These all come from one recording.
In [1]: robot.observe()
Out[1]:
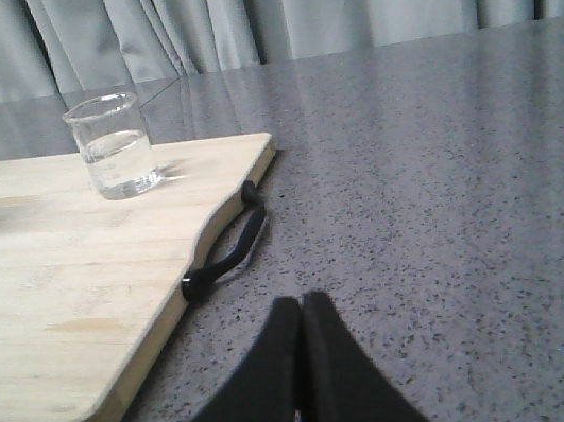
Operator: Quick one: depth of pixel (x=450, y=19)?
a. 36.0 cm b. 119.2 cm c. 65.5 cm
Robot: c.
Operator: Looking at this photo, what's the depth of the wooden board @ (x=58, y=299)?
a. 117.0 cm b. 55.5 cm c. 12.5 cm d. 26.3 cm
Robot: d.
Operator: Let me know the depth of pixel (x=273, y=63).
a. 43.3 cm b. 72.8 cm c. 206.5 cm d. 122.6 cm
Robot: b.
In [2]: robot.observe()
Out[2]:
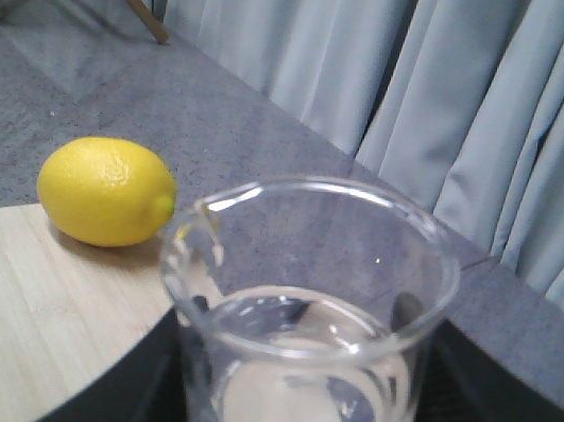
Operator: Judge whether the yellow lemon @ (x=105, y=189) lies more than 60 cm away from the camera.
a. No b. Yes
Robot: a.
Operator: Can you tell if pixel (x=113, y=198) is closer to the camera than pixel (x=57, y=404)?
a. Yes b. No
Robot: b.
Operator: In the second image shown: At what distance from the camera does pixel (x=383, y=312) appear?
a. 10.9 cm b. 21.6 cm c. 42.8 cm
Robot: a.
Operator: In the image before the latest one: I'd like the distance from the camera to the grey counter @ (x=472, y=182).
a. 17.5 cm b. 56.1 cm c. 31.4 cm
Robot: c.
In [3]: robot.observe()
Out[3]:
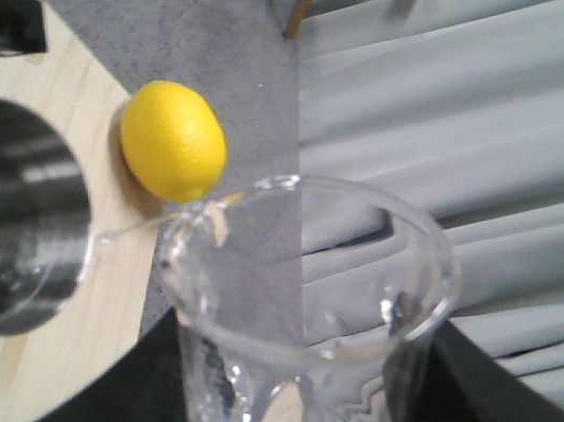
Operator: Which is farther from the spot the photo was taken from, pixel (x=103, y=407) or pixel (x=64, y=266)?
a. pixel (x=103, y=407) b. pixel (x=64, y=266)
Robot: b.
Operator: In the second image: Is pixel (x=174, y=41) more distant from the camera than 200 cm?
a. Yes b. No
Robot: b.
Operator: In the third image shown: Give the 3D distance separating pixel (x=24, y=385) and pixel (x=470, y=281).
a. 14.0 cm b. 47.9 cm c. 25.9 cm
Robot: b.
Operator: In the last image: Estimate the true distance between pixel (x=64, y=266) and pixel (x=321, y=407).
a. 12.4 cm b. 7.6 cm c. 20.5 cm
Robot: b.
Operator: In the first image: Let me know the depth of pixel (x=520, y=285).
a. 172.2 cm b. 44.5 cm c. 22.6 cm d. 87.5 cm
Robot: c.
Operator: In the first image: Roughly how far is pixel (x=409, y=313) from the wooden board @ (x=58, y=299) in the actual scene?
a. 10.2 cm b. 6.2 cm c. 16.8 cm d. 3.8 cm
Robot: c.
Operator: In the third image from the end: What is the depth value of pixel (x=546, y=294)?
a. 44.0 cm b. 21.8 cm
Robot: b.
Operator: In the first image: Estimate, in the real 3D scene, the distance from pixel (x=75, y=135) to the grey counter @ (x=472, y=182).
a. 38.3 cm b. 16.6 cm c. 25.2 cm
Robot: c.
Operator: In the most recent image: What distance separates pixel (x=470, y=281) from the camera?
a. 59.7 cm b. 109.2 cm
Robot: a.
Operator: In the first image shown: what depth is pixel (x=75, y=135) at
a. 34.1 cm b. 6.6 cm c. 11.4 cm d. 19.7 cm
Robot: a.
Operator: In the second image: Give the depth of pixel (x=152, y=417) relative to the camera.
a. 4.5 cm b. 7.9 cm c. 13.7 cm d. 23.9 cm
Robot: b.
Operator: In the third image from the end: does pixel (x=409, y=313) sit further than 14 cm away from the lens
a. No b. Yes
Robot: b.
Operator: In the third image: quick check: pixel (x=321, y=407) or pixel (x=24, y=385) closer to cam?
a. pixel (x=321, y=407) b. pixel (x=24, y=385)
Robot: a.
